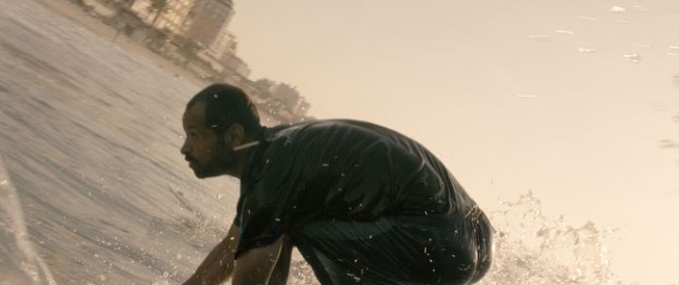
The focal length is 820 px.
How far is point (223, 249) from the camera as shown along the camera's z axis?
357 centimetres

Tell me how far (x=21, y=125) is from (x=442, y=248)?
7124mm

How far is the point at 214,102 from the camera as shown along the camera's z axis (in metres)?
2.98

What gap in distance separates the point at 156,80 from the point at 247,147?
53719 mm

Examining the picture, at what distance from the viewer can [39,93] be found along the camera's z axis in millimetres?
13734

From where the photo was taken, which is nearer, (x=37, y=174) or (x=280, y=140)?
(x=280, y=140)

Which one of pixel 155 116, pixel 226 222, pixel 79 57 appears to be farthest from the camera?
pixel 79 57

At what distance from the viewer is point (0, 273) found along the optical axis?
3.71 m

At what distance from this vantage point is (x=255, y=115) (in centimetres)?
308

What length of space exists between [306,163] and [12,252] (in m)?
2.03

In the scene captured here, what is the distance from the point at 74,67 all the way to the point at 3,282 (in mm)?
23906

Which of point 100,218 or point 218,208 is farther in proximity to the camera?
point 218,208

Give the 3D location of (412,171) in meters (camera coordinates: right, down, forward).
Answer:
(0.27, 0.11, 3.15)

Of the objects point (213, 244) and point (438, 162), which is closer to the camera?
point (438, 162)

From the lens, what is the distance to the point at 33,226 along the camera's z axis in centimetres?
501

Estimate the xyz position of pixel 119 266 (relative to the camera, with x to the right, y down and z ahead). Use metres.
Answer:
(-1.42, 0.80, 5.22)

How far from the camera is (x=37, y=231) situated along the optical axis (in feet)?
16.2

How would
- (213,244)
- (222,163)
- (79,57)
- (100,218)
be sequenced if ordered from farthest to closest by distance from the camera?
(79,57)
(213,244)
(100,218)
(222,163)

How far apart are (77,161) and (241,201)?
6.37 meters

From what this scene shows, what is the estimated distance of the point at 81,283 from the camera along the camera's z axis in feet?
14.2

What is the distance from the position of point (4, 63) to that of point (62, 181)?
9360 mm

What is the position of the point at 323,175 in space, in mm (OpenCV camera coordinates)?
(-60, 120, 2985)

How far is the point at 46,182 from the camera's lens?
22.1 feet
